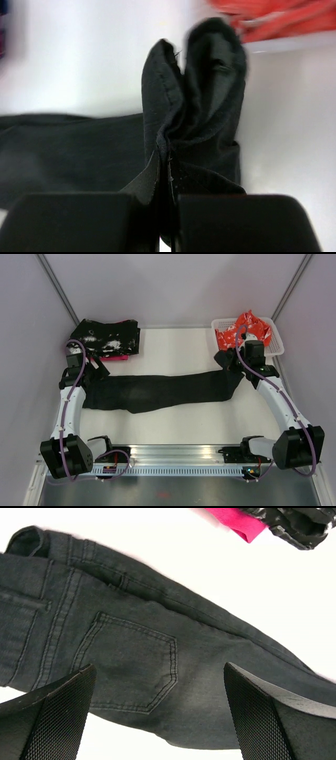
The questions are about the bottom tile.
What's the camera's distance to the back pocket seen at (x=129, y=665), in cm? Tell me briefly. 27.7 cm, roughly.
How big is the sideways gap from the hand to the back pocket seen at (x=129, y=665), and which way, in cm? Tell me briefly. About 3.6 cm left, I think.
